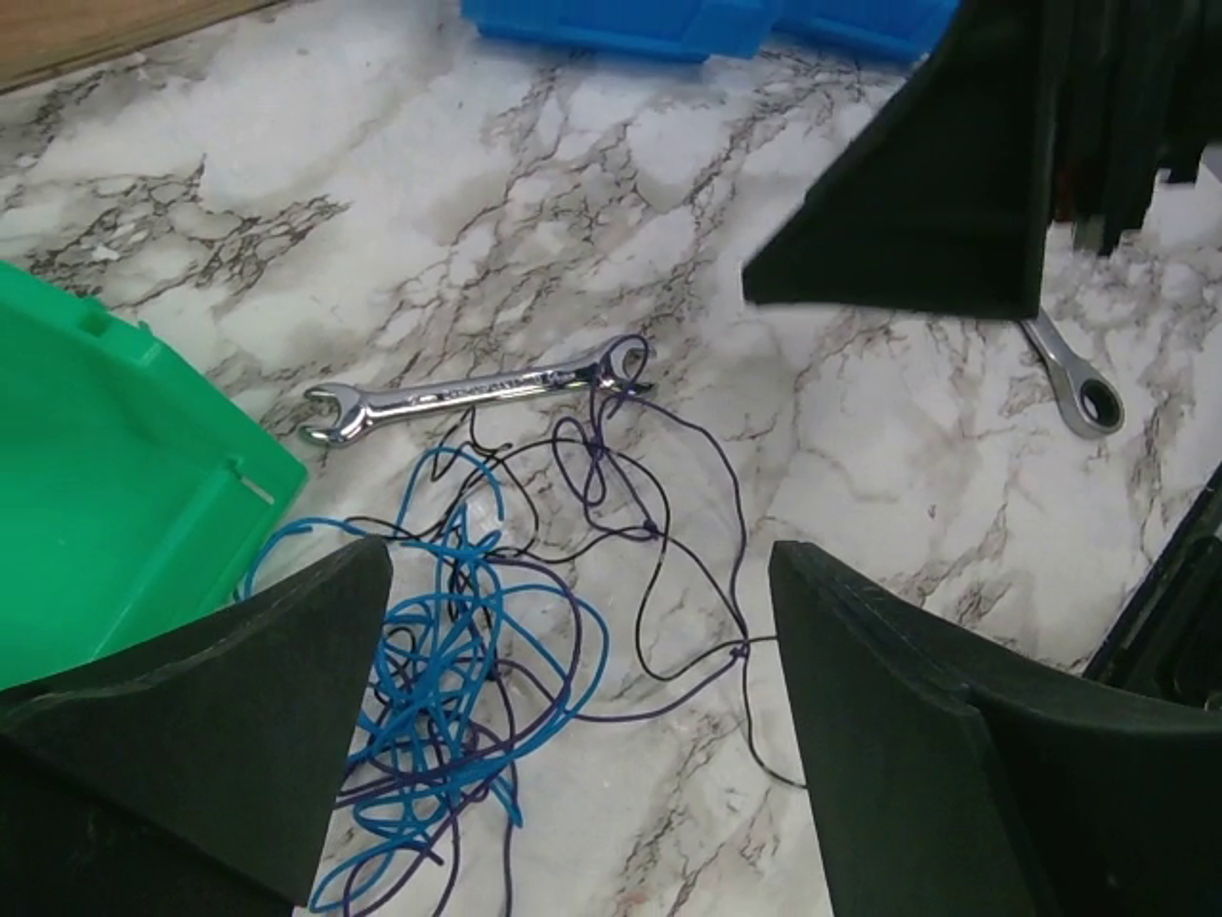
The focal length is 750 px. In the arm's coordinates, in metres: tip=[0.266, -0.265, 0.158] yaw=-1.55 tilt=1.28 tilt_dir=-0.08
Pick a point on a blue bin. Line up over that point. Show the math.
Blue bin: at (673, 29)
Going straight down, the gripper lands at: (484, 654)
Error right in the picture ~ 0.067 m
Error up in the picture ~ 0.297 m
Picture right, in the arm's axes = (cos(yaw), sin(yaw)) = (cos(-1.55), sin(-1.55)) = (0.021, -1.000)
Picture up, in the arm's axes = (-sin(yaw), cos(yaw)) = (1.000, 0.021)
Move = error right * picture right + error up * picture up = 0.067 * (0.021, -1.000) + 0.297 * (1.000, 0.021) = (0.298, -0.061) m
New position = tip + move = (0.266, -0.265) + (0.298, -0.061) = (0.564, -0.326) m
Distance to move = sqrt(0.298**2 + (-0.061)**2) = 0.304 m
Lined up before moving (within 0.02 m)? 0.304 >= 0.02, so no
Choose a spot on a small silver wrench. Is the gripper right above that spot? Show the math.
Small silver wrench: at (613, 363)
Going straight down, the gripper lands at: (484, 654)
Error right in the picture ~ 0.049 m
Error up in the picture ~ 0.127 m
Picture right, in the arm's axes = (cos(yaw), sin(yaw)) = (cos(-1.55), sin(-1.55)) = (0.021, -1.000)
Picture up, in the arm's axes = (-sin(yaw), cos(yaw)) = (1.000, 0.021)
Move = error right * picture right + error up * picture up = 0.049 * (0.021, -1.000) + 0.127 * (1.000, 0.021) = (0.128, -0.046) m
New position = tip + move = (0.266, -0.265) + (0.128, -0.046) = (0.394, -0.311) m
Distance to move = sqrt(0.128**2 + (-0.046)**2) = 0.136 m
Lined up (within 0.02 m)? 0.136 >= 0.02, so no
